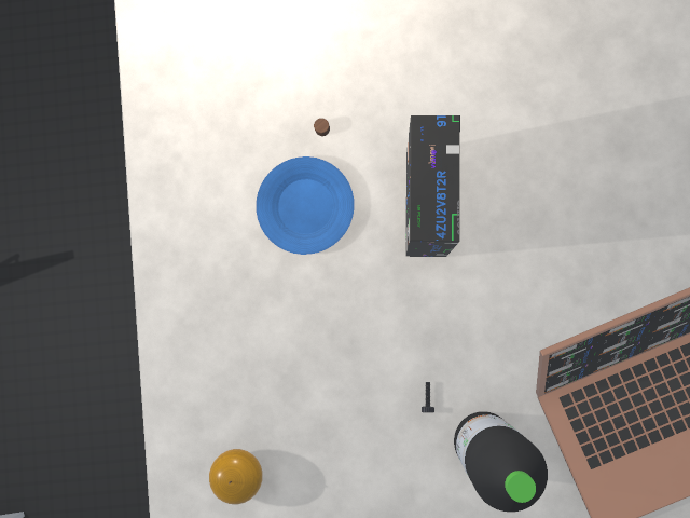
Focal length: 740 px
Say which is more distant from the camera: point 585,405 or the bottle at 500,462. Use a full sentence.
Of point 585,405 and the bottle at 500,462, the more distant from the viewpoint is point 585,405.

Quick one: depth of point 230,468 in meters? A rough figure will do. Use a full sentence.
The estimated depth of point 230,468 from the camera is 1.05 m.

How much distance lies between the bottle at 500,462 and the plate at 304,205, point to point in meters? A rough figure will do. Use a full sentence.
The bottle at 500,462 and the plate at 304,205 are 0.50 m apart.

